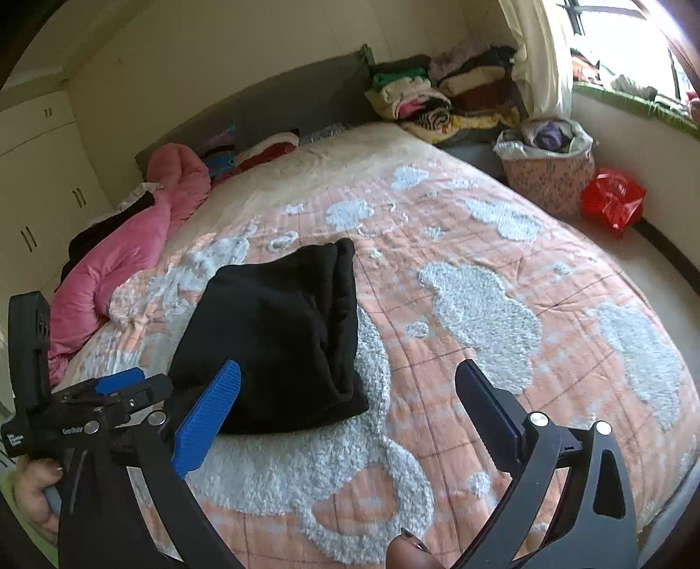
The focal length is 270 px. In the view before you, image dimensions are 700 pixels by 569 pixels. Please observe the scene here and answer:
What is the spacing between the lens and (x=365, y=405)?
18.2 cm

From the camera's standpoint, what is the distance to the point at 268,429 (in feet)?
0.627

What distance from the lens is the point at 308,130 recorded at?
1.705 meters

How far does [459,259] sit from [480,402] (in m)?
0.250

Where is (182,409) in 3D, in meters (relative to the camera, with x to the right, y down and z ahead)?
(-0.054, 0.039, 0.069)

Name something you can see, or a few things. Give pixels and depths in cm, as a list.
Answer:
- black garment (280, 346): 20.2 cm

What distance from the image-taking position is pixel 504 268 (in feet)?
0.865

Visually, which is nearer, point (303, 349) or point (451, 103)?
point (303, 349)

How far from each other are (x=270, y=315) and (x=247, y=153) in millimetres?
1786

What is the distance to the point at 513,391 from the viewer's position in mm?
167

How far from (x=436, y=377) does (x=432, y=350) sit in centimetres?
2.8

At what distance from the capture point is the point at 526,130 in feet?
3.295

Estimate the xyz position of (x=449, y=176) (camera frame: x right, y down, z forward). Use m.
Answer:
(0.218, -0.238, 0.510)

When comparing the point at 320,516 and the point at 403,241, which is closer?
the point at 320,516

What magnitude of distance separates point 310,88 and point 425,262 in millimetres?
1907

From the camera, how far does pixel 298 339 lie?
0.633ft

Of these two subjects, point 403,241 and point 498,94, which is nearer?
point 403,241

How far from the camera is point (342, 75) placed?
1506 millimetres
